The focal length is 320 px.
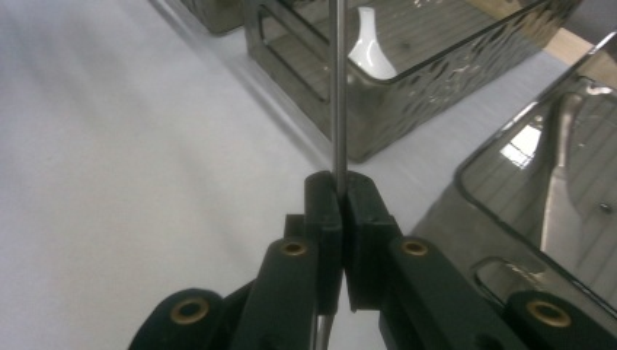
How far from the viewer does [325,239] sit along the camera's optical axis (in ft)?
0.241

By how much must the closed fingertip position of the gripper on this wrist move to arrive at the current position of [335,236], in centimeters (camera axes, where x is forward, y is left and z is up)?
(-3.8, 0.2, -0.8)

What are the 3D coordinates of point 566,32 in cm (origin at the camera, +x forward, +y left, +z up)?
(32.5, -26.7, 14.7)

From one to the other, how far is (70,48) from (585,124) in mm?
437

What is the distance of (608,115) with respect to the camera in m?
0.263

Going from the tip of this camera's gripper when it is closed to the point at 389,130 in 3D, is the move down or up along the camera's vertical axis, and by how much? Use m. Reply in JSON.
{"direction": "up", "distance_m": 0.036}

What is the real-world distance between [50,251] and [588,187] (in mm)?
354

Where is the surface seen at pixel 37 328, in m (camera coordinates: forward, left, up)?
(0.161, 0.139, -0.078)

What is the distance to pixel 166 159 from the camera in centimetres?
21.9

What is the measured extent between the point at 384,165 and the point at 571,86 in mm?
195

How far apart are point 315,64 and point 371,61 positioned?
48 millimetres

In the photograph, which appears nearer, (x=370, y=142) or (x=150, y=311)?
(x=150, y=311)

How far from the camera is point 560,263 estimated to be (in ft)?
0.636

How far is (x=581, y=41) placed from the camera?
0.320 metres

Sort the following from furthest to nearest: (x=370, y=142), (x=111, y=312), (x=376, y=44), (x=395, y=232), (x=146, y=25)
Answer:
(x=146, y=25), (x=376, y=44), (x=370, y=142), (x=111, y=312), (x=395, y=232)

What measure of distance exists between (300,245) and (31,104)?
0.901 ft

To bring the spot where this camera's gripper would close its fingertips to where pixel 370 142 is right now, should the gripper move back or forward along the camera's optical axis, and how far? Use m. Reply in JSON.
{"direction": "forward", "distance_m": 0.093}

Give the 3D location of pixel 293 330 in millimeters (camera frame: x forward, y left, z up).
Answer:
(49, 2, -24)

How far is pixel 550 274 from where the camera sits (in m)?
0.116

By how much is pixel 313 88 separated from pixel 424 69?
0.074 metres

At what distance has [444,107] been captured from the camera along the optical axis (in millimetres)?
247

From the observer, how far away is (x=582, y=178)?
228 millimetres

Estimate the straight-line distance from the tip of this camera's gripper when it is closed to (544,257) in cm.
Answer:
8.2

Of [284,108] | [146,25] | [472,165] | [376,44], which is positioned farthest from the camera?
[146,25]

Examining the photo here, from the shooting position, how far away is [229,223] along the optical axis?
19.7cm

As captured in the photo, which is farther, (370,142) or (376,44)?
(376,44)

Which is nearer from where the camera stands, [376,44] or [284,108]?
[284,108]
